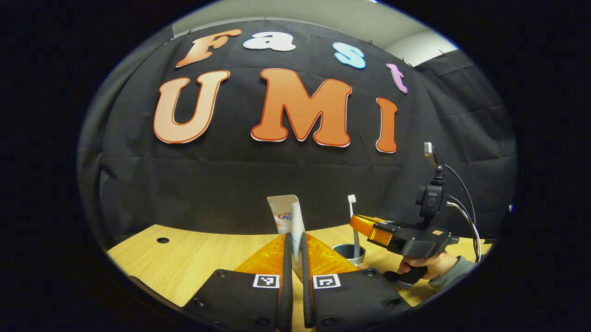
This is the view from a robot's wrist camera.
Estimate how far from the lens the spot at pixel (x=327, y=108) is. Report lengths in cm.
50.7
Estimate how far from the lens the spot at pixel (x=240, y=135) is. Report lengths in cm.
44.6
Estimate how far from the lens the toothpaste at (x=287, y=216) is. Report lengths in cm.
14.3
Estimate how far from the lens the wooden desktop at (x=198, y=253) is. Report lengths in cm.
32.5
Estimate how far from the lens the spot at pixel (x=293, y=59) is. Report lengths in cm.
45.0
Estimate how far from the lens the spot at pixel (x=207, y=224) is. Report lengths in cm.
46.4
